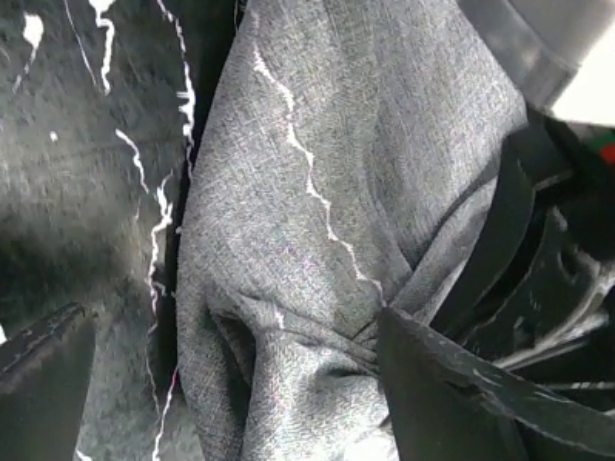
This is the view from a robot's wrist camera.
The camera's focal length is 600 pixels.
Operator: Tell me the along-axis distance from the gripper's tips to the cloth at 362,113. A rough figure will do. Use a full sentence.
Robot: Ignoring sideways offset, the cloth is ahead of the fingertips along the approach axis by 3 in.
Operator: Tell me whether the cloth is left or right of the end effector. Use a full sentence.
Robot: In the photo, the cloth is found to the right of the gripper.
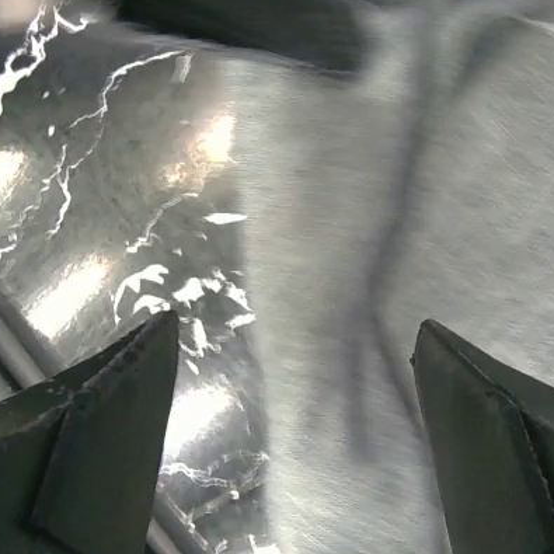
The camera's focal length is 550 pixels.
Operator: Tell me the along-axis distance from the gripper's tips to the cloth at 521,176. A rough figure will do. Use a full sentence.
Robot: Ignoring sideways offset, the cloth at 521,176 is ahead of the fingertips along the approach axis by 2 in.
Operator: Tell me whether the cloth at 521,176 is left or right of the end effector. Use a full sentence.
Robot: In the photo, the cloth at 521,176 is found to the right of the gripper.
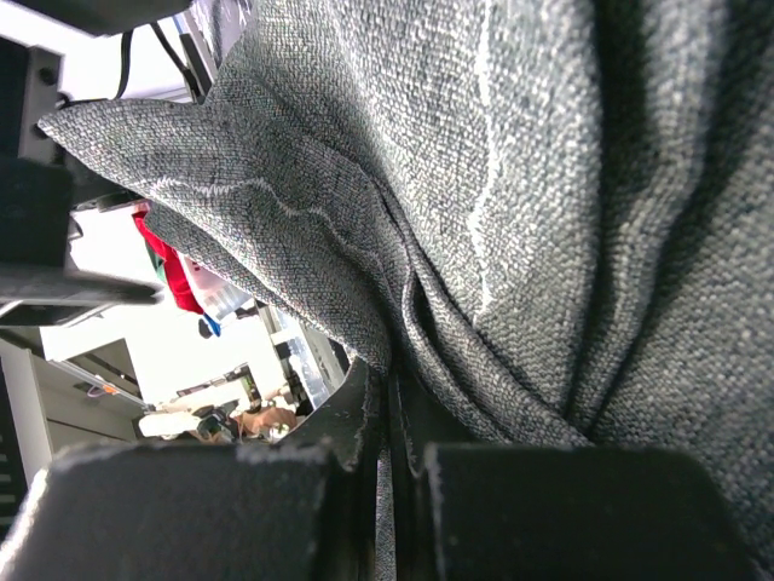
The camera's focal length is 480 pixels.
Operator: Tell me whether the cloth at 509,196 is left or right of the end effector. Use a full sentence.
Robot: In the photo, the cloth at 509,196 is found to the right of the gripper.
